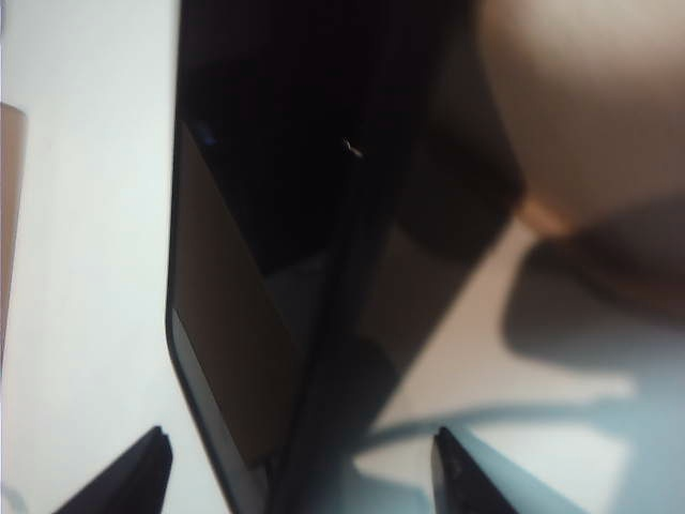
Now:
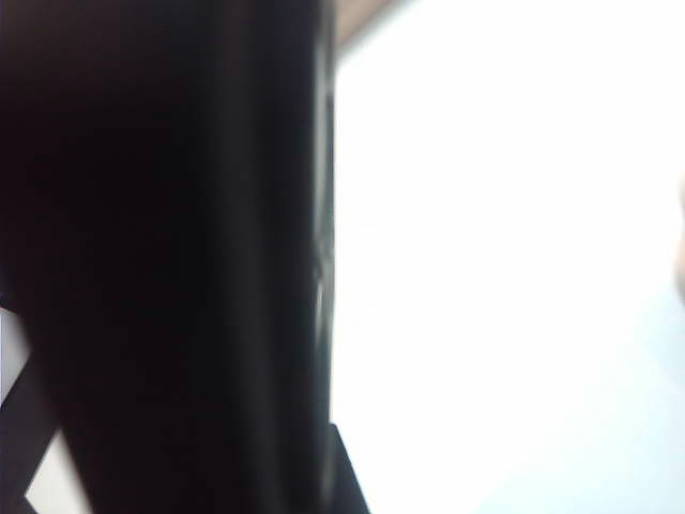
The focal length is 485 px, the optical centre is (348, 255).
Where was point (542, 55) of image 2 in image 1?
out of view
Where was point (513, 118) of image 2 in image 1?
out of view
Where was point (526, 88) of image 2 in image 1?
out of view
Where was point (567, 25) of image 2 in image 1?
out of view
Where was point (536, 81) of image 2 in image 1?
out of view
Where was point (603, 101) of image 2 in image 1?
out of view
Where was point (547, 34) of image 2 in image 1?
out of view
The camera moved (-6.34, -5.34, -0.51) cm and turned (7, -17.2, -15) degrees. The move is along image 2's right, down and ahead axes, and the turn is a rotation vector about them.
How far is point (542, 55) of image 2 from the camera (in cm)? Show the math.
Match in image 1: out of view, so can't triangulate
Estimated depth ≈ 27.5 cm
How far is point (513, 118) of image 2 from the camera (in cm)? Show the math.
Match in image 1: out of view, so can't triangulate
Estimated depth ≈ 27.4 cm
